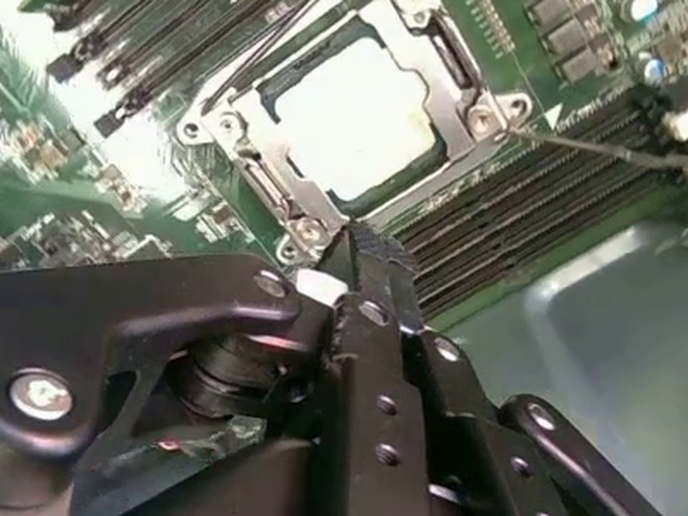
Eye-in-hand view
How far into the scene is the point at (30,47), counting from the camera? Tell me briefly. It's roughly 21.7 centimetres from the lens.
The point at (319,121) — depth? Tell me briefly. It's roughly 22.4 centimetres from the lens.
Which one's nearer, the point at (110,4) or the point at (104,215)? Tell me briefly. The point at (110,4) is closer.
Based on this photo, what's the distance between the point at (319,121) and the point at (30,47)? Tell me briefly. That's roughly 9.5 centimetres.
Depth estimate for the point at (546,138), please. Tell me briefly. 23.7 centimetres.
From where this photo was taken, how far away is the point at (264,62)? Tell me briefly. About 22.0 centimetres.
Report the point-to-point distance between the point at (546,138) and the point at (384,33). Tell me briefly. They're about 6.7 centimetres apart.
